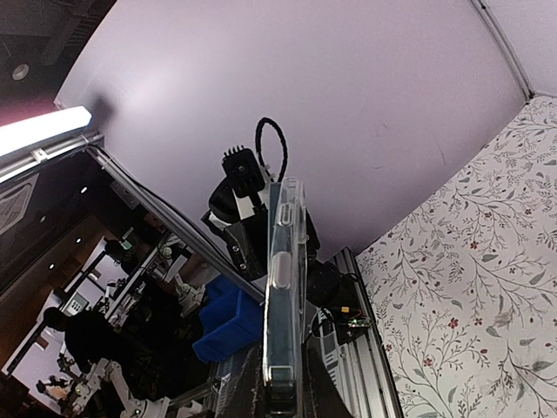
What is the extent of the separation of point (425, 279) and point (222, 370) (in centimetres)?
64.9

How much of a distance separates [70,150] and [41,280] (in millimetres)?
5118

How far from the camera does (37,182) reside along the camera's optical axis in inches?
118.55

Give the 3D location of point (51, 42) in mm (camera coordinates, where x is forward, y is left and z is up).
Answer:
(1708, 1919, 1388)

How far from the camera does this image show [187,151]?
0.724m

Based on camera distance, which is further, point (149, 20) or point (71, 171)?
point (71, 171)

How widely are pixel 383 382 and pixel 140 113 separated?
80.4 centimetres

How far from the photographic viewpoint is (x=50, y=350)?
223.2 centimetres

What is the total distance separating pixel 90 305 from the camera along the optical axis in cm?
291.4

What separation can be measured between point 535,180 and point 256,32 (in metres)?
0.687

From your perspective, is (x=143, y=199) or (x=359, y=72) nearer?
(x=359, y=72)

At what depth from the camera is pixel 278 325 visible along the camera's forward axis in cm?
8.7

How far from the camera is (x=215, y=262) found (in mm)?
829

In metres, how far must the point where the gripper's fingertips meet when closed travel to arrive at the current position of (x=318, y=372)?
0.023

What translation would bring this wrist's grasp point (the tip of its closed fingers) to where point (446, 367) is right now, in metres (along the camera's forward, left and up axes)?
(0.267, -0.254, -0.192)

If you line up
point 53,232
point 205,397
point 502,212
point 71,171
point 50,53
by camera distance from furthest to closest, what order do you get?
point 53,232 > point 71,171 > point 50,53 > point 205,397 > point 502,212

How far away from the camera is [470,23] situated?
0.566 metres

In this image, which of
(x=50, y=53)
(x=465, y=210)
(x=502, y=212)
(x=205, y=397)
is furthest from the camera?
(x=50, y=53)

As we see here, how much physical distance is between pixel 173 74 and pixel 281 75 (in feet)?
0.866

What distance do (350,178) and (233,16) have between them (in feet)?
1.631

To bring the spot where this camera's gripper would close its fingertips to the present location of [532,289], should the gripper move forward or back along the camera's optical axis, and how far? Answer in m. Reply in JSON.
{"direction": "forward", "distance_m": 0.232}

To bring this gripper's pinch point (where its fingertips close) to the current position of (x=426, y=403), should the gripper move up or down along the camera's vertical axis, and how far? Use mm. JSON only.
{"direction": "down", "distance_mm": 240}

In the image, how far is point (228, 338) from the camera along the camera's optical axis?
79.0cm

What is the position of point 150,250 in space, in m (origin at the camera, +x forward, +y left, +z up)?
(0.853, 0.399, -0.133)

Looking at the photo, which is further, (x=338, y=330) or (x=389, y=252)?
(x=389, y=252)

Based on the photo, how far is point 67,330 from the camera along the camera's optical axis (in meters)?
2.024

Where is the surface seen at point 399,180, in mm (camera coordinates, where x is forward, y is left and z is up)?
(749, -321, 71)
